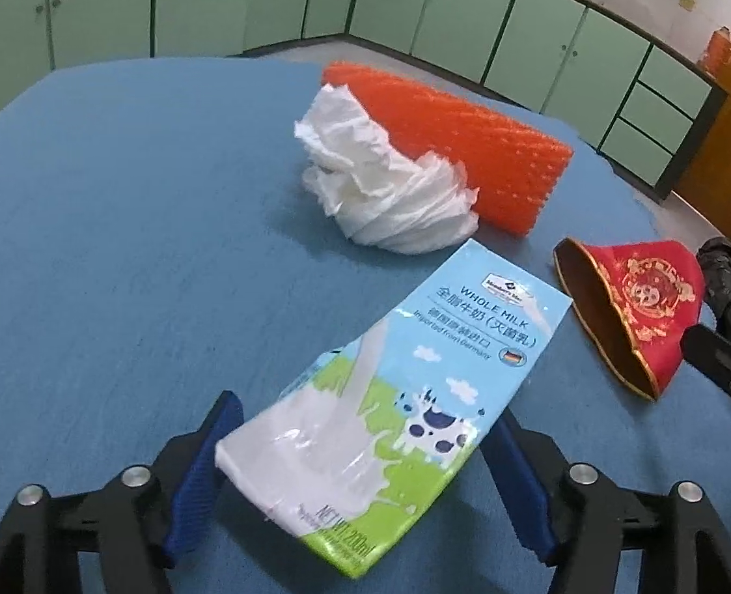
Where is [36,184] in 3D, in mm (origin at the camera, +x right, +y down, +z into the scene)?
(-187, -63, 162)

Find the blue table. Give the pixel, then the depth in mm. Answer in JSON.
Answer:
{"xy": [66, 270], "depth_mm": 136}

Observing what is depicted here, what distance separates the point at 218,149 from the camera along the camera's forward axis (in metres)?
0.211

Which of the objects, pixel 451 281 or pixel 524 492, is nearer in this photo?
pixel 524 492

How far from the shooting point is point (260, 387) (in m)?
0.130

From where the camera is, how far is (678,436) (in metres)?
0.151

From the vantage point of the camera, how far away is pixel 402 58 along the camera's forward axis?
2027 mm

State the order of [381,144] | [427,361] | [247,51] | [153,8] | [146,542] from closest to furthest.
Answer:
[146,542]
[427,361]
[381,144]
[153,8]
[247,51]

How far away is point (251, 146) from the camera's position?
0.220 m

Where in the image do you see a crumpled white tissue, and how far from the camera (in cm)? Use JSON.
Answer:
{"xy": [385, 192], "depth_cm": 16.2}

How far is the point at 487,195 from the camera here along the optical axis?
0.193 meters

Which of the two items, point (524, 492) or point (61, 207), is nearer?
point (524, 492)

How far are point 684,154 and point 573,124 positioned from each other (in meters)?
0.628

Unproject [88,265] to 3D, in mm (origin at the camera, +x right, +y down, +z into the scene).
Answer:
(-119, -13, 141)

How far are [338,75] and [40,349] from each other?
0.600 feet

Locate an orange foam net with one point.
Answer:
[463, 146]

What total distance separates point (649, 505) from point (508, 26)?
2.188 meters

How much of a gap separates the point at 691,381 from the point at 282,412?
23.7 centimetres

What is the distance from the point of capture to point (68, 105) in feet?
0.725

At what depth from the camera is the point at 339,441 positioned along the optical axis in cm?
8.2
